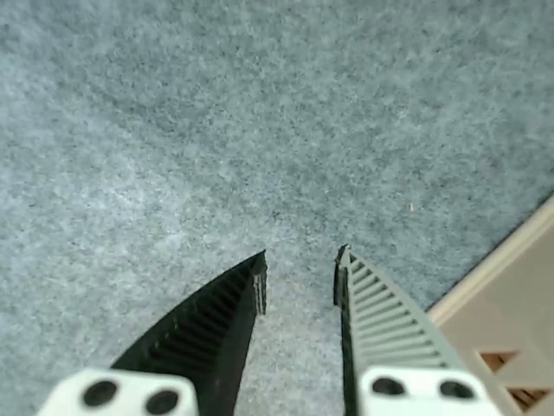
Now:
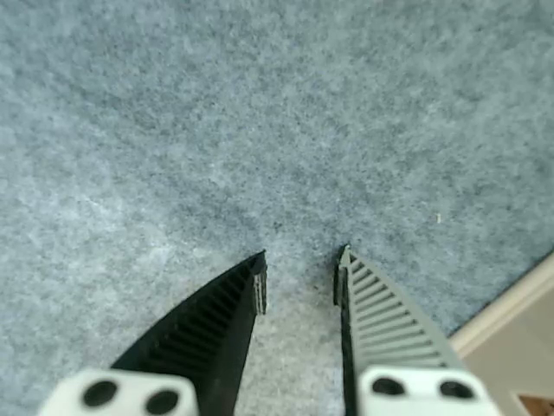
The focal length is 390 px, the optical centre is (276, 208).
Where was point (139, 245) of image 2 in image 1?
[157, 232]
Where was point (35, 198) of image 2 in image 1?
[68, 191]
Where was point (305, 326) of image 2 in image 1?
[299, 304]
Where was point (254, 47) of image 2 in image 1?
[257, 65]
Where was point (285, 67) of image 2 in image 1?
[281, 81]
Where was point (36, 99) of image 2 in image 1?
[75, 106]
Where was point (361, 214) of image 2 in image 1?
[346, 204]
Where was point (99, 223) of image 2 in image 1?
[123, 212]
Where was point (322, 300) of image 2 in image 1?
[314, 280]
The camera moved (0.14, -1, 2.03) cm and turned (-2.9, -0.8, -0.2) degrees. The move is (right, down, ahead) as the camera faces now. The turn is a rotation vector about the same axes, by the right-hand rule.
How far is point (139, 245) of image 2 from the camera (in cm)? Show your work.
Same point in image 1: (157, 232)
Lens distortion: small
Corrected for the turn = (157, 232) rotated by (2.9, 0.8, 0.2) degrees = (163, 212)
Disparity in y = 212 - 245 = -33 px
Pixels from centre = 212 - 208 = 4 px
Depth = (focal length * move down - pixels from centre * move ahead) / disparity = (390 * (-1) - 4 * 2.03) / (-33) = (-390 - 8.12) / (-33) = -398.12 / (-33) = 12.1 cm
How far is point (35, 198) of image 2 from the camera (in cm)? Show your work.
Same point in image 1: (68, 191)
Lens distortion: small
Corrected for the turn = (68, 191) rotated by (2.9, 0.8, 0.2) degrees = (74, 171)
Disparity in x = 74 - 35 = 39 px
Pixels from centre = 74 - 276 = -202 px
Depth = (focal length * move right - pixels from centre * move ahead) / disparity = (390 * 0.14 - (-202) * 2.03) / 39 = (54.6 - (-410.06)) / 39 = 464.66 / 39 = 11.9 cm
